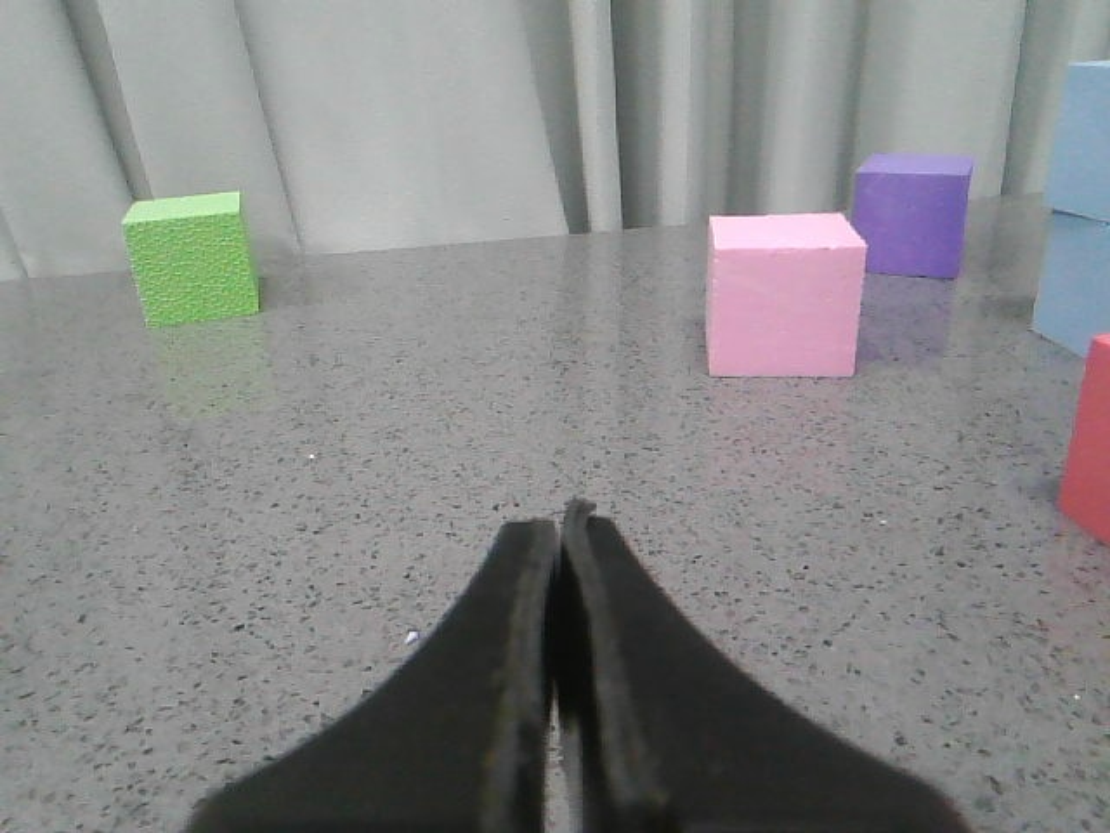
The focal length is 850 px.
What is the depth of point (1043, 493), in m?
0.283
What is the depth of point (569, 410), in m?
0.359
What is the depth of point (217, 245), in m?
0.475
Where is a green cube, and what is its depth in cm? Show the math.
Pixel: (186, 242)
Edge pixels: (183, 199), (198, 319)
Size in pixels = √((198 - 183)² + (319 - 199)²) = 121 px
True size ≈ 6.9 cm
Distance = focal length × true size / size in pixels = 850 × 6.9 / 121 = 48.5 cm
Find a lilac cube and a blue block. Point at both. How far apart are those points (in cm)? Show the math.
Lilac cube: at (911, 195), depth ≈ 48.5 cm
Blue block: at (1077, 190), depth ≈ 37.3 cm
Gap across the image ≈ 3.4 cm
Depth gap = 48.5 - 37.3 = 11.2 cm
Total distance = √(gap across the image² + depth gap²) = √(3.4² + 11.2²) = 11.7 cm
